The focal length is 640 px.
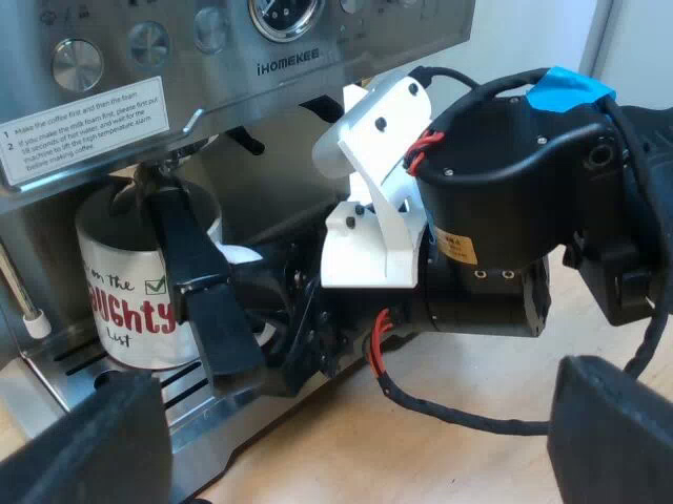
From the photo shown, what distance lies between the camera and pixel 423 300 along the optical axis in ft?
1.01

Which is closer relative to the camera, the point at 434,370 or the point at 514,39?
the point at 434,370

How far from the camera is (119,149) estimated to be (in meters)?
0.27

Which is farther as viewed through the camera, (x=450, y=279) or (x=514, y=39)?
(x=514, y=39)

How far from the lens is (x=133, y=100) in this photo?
261mm

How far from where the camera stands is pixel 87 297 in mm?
414

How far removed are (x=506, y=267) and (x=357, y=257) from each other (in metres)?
0.07

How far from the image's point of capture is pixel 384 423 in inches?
17.75

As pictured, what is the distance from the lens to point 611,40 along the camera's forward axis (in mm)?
1230

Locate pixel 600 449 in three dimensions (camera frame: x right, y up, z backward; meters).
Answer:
(0.040, -0.029, -0.101)

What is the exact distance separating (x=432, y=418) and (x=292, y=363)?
19.2cm

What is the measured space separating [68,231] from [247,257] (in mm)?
113

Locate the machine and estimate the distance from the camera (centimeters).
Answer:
[315,63], 32.5 centimeters

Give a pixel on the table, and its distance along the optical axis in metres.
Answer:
[463, 467], 0.427 metres

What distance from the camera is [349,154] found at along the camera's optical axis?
277mm

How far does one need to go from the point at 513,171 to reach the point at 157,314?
229mm

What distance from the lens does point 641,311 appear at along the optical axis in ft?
0.91

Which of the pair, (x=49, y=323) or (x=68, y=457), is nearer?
(x=68, y=457)

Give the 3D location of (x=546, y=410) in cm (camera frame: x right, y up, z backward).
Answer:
(14.7, -10.4, -46.7)
